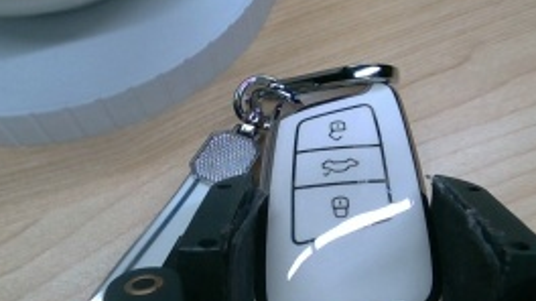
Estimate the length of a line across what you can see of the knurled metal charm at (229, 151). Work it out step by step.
Actual size ≈ 1.6 cm
Edge pixels: (208, 179), (242, 134)
Apparent size = sqrt((242 - 208)^2 + (179 - 134)^2) = 56 px
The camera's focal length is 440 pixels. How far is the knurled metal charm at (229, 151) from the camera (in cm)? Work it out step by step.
Distance from the camera = focal length * actual size / apparent size = 440 * 1.6 / 56 = 12.6 cm
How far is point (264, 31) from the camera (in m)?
0.167
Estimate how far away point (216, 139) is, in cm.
13.5
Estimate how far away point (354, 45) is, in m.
0.165
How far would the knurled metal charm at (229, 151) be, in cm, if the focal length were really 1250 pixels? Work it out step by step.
Distance from the camera = focal length * actual size / apparent size = 1250 * 1.6 / 56 = 35.7 cm
